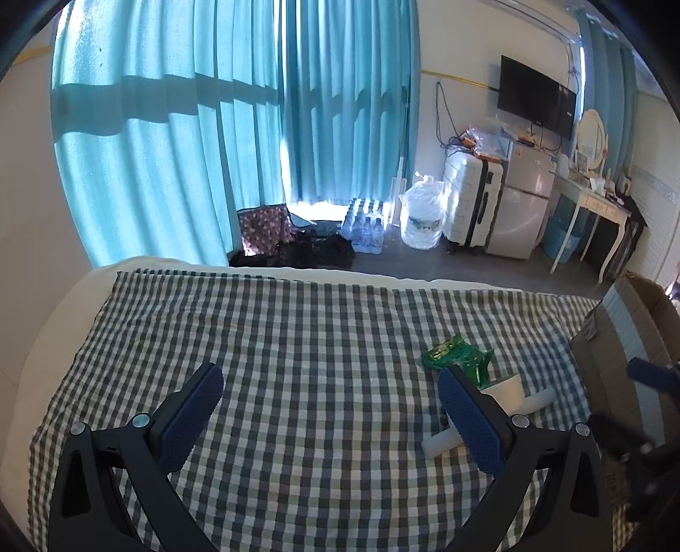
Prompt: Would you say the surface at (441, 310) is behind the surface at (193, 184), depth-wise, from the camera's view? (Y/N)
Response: N

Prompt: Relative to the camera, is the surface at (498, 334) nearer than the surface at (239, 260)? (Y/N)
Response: Y

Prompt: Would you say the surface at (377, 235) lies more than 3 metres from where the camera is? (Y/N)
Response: N

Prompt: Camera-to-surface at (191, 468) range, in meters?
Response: about 0.187 metres

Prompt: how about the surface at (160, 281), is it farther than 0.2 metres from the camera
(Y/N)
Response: Y

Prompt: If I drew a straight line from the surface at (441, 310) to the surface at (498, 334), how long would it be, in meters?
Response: about 0.090 metres

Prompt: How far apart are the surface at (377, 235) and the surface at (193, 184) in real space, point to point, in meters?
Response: about 1.043 metres

